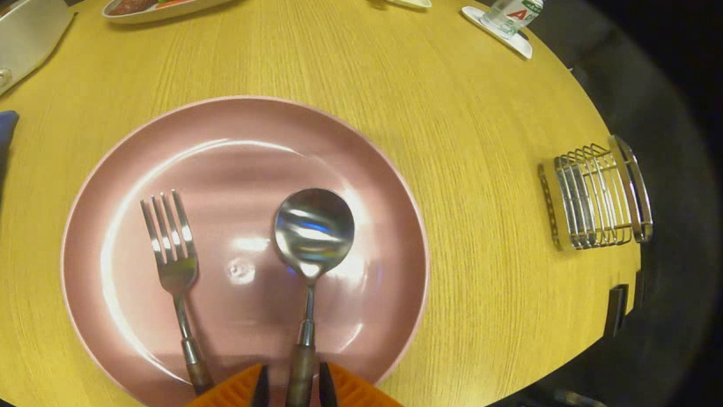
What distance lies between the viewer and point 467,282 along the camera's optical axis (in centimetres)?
18.9

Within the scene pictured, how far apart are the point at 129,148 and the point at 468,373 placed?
0.290 meters

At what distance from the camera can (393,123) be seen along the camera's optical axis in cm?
20.8

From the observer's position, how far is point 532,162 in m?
0.265

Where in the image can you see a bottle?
[514,11]

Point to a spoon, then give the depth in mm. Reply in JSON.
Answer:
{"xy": [313, 232], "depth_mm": 150}

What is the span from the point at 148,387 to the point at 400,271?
6.47 inches

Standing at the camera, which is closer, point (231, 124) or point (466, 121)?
point (231, 124)

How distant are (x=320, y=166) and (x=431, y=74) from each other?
0.591 ft

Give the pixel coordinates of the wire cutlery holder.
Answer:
[595,196]

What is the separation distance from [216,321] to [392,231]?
11.6cm

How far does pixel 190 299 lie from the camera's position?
12.4 centimetres

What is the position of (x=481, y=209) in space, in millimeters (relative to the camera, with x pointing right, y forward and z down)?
(97, 214, 2)

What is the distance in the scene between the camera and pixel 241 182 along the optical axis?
15.1cm

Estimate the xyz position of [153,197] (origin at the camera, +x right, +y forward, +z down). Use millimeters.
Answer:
(-116, 130, -9)

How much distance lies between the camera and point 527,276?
21.6cm

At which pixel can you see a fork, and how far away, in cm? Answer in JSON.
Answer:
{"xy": [176, 257], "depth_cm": 12.7}

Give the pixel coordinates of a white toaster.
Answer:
[8,46]

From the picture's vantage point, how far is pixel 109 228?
0.114 metres

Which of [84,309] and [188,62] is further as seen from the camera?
[188,62]

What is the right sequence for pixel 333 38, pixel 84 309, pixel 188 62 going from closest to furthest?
pixel 84 309
pixel 188 62
pixel 333 38

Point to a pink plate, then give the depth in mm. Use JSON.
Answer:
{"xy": [107, 182], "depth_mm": 112}

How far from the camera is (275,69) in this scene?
0.192 meters
